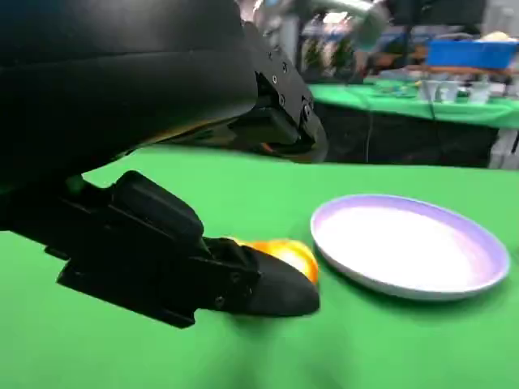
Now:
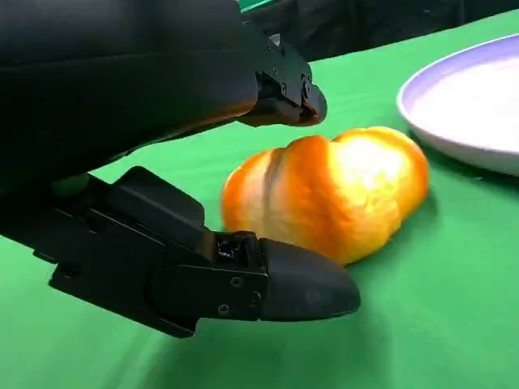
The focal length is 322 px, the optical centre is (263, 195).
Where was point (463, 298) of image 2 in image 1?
[315, 335]
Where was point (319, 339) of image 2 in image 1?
[246, 345]
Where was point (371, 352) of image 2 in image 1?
[270, 353]
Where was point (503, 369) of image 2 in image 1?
[322, 364]
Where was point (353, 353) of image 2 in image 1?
[262, 353]
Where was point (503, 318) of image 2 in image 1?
[328, 344]
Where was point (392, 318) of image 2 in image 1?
[282, 339]
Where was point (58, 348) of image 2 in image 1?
[74, 335]
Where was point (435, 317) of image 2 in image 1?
[301, 341]
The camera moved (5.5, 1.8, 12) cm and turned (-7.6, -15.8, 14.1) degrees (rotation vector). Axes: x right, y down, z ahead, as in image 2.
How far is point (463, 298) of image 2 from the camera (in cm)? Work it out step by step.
Same point in image 1: (315, 335)
Lens distortion: small
Corrected for the turn = (315, 335) rotated by (7.6, 15.8, -14.1) degrees = (438, 269)
Shift in y = 269 - 298 = -29 px
Pixels from centre = 269 - 195 = 74 px
Depth = (focal length · move down - pixels from centre · move ahead) / shift = (322 · 1.8 - 74 · 12) / (-29) = (579.6 - 888) / (-29) = -308.4 / (-29) = 10.6 cm
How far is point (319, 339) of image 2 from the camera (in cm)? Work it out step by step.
Same point in image 1: (246, 345)
Lens distortion: small
Corrected for the turn = (246, 345) rotated by (7.6, 15.8, -14.1) degrees = (366, 289)
Shift in y = 289 - 339 = -50 px
Pixels from centre = 289 - 195 = 94 px
Depth = (focal length · move down - pixels from centre · move ahead) / shift = (322 · 1.8 - 94 · 12) / (-50) = (579.6 - 1128) / (-50) = -548.4 / (-50) = 11.0 cm
